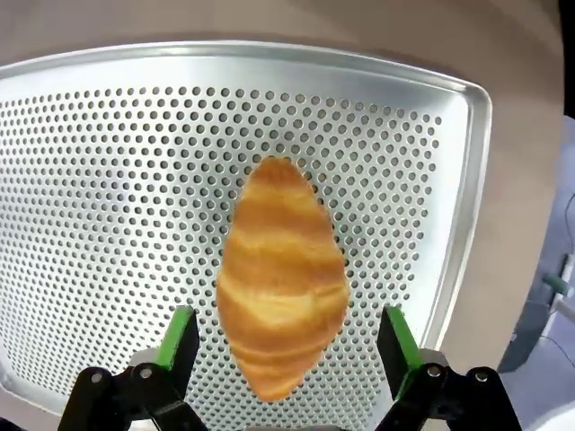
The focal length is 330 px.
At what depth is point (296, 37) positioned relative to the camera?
160 millimetres

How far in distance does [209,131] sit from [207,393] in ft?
0.604

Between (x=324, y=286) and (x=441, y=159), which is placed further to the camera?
(x=441, y=159)

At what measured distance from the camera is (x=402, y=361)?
0.100 metres

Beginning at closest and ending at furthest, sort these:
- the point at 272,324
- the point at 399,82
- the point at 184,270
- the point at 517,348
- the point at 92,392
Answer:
the point at 92,392 < the point at 272,324 < the point at 399,82 < the point at 184,270 < the point at 517,348

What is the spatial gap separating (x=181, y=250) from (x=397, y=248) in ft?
0.427

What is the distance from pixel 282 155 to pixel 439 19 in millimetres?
131

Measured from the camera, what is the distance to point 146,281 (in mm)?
191

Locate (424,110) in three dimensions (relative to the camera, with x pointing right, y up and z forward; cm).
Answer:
(7.8, 6.4, 16.9)

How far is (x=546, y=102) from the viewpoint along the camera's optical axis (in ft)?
0.552

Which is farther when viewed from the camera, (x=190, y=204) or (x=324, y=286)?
(x=190, y=204)

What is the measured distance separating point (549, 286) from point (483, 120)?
5.203ft

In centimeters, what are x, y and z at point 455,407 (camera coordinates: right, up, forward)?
(5.2, -5.8, 8.0)

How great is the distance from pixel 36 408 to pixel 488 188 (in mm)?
470

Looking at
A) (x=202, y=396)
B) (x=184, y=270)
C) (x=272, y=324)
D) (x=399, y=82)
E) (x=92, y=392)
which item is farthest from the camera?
(x=202, y=396)

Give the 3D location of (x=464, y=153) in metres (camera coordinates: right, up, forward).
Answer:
(0.107, 0.041, 0.175)

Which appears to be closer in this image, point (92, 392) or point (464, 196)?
point (92, 392)

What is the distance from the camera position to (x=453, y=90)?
163mm

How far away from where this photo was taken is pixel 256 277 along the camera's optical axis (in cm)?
14.4

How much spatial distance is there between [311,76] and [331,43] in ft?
0.078

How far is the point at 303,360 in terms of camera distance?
0.160 m

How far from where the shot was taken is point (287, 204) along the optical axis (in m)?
0.146

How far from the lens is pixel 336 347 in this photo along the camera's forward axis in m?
0.209
